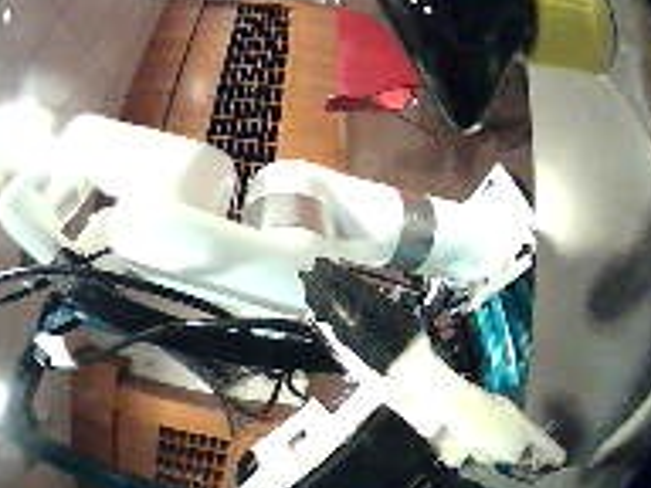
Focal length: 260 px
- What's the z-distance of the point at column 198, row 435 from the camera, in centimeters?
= 229.4
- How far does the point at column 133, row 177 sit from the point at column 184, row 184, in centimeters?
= 5.7
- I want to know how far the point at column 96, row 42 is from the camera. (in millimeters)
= 1429
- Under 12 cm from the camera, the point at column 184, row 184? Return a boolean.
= false
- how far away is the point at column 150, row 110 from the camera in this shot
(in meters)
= 2.378
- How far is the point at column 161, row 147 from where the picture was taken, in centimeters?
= 19.7
